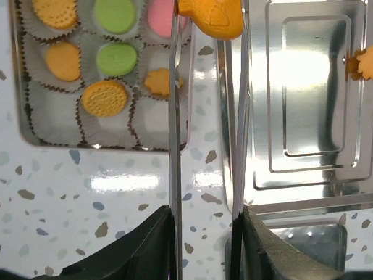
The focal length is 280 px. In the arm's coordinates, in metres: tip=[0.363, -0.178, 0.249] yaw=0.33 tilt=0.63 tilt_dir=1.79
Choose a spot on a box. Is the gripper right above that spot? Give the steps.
Box: at (95, 144)
Where the gripper would land: (198, 145)
Error right in the image ≈ -0.124 m
Error up in the image ≈ 0.006 m
Image right, in the arm's axes = (cos(yaw), sin(yaw)) = (cos(0.33), sin(0.33)) = (0.946, 0.324)
Image up, in the arm's axes = (-sin(yaw), cos(yaw)) = (-0.324, 0.946)
Move = error right · image right + error up · image up = -0.124 · (0.946, 0.324) + 0.006 · (-0.324, 0.946) = (-0.119, -0.035) m
New position = tip + move = (0.363, -0.178) + (-0.119, -0.035) = (0.244, -0.213) m
Length of the move = √((-0.119)² + (-0.035)²) = 0.124 m
Lined up (within 0.02 m)? 0.124 ≥ 0.02, so no
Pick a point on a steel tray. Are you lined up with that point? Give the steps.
Steel tray: at (311, 97)
Where the gripper would land: (198, 145)
Error right in the image ≈ 0.151 m
Error up in the image ≈ 0.065 m
Image right, in the arm's axes = (cos(yaw), sin(yaw)) = (cos(0.33), sin(0.33)) = (0.946, 0.324)
Image up, in the arm's axes = (-sin(yaw), cos(yaw)) = (-0.324, 0.946)
Move = error right · image right + error up · image up = 0.151 · (0.946, 0.324) + 0.065 · (-0.324, 0.946) = (0.122, 0.110) m
New position = tip + move = (0.363, -0.178) + (0.122, 0.110) = (0.485, -0.068) m
Length of the move = √(0.122² + 0.110²) = 0.164 m
Lined up (within 0.02 m)? 0.164 ≥ 0.02, so no
